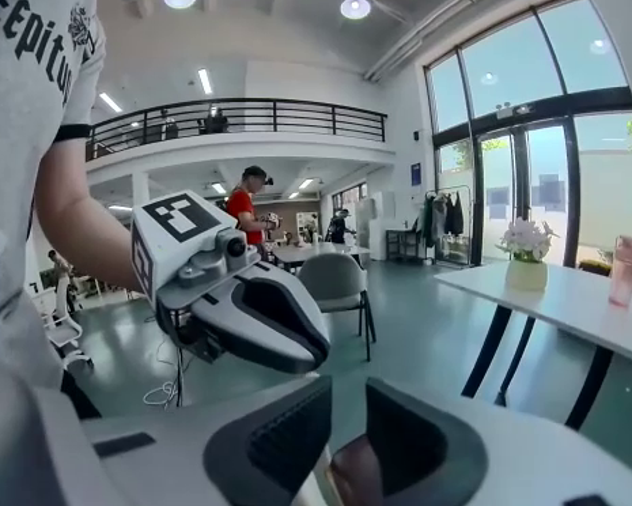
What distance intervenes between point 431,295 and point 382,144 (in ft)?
12.043

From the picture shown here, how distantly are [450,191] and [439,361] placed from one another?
341.1 cm

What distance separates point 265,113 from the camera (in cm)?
375.4

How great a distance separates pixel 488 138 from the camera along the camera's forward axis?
2.503 meters

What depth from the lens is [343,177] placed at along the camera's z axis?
545.9cm

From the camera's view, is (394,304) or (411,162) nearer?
(394,304)

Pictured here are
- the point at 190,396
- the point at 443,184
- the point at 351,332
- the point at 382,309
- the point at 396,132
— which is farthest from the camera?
the point at 396,132

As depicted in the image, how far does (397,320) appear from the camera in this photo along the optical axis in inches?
75.04

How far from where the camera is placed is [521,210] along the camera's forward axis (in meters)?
2.214

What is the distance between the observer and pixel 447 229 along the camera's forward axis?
3391 mm

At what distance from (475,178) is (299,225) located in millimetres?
3990

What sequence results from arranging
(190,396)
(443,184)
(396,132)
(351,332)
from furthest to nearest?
(396,132), (443,184), (351,332), (190,396)

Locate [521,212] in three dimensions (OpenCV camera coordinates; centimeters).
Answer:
(308.5, -73.5, 221.5)

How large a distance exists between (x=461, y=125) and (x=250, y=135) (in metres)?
3.832

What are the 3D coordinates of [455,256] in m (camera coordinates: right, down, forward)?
(2.744, 0.007, 3.469)

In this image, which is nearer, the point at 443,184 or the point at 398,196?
the point at 443,184

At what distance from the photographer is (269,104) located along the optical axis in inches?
145.37

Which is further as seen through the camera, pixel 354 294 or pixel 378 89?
pixel 378 89

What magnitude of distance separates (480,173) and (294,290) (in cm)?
408.3

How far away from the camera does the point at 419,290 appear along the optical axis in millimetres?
2672

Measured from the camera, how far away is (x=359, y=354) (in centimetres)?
144.0

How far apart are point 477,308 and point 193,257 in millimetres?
2683

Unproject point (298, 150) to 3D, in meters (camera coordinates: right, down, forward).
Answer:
(-0.392, -2.077, 4.034)
